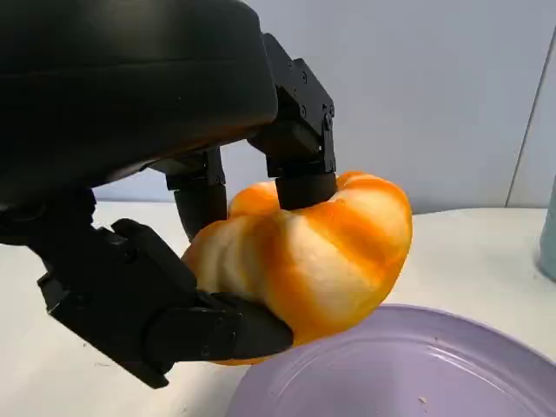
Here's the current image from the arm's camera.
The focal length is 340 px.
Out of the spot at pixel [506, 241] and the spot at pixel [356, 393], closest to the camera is the spot at pixel [356, 393].
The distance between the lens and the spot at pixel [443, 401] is twenty centimetres.
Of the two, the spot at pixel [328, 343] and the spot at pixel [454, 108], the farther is the spot at pixel [454, 108].
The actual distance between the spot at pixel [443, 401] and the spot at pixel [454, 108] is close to thirty-one centimetres.
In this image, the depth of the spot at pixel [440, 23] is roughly thirty-four centimetres.
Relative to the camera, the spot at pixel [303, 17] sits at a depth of thirty-seven centimetres.
